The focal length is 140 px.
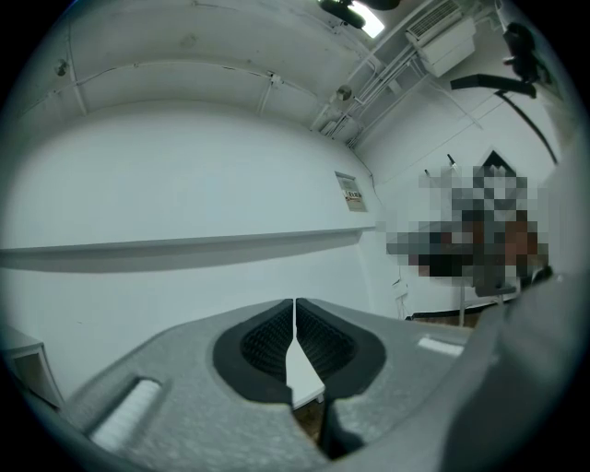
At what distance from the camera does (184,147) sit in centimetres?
77.3

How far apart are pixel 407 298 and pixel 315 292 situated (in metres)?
1.401

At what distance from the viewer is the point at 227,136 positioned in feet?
3.210

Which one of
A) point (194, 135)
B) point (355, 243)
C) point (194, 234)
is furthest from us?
point (355, 243)

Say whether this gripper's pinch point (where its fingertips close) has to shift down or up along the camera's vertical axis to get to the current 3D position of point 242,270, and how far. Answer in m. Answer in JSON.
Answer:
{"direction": "down", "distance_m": 0.187}

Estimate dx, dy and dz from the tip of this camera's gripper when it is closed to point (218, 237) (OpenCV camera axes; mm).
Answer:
(-460, -36, 637)

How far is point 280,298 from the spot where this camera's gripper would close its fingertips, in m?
0.921

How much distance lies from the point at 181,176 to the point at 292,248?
3.135ft

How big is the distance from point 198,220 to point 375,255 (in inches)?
68.40

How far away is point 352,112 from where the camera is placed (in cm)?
151.1

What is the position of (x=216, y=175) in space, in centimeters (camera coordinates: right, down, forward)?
(-54.5, -40.4, 83.5)

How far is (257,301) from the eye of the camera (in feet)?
2.792

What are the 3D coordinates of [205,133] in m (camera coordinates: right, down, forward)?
(-0.761, -0.852, 0.889)

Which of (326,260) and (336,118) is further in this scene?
(336,118)

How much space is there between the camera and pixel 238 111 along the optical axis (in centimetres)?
115.1

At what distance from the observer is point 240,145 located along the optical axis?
101.1 cm

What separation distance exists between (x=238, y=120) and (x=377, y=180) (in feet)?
6.513

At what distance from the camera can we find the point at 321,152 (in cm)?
153.3

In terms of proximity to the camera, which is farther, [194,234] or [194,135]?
[194,135]

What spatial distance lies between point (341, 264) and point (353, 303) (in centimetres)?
42.0

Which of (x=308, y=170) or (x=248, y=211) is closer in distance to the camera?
(x=248, y=211)

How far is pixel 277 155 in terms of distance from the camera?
117.1 cm

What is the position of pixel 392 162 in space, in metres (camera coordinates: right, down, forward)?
(1.372, -1.024, 1.617)

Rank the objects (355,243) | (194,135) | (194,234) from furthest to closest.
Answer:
(355,243) > (194,135) > (194,234)

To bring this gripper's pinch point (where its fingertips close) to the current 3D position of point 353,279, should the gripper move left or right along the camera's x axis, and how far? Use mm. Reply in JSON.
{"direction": "right", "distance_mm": 579}

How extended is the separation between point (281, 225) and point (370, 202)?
53.47 inches

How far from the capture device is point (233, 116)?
3.589 ft
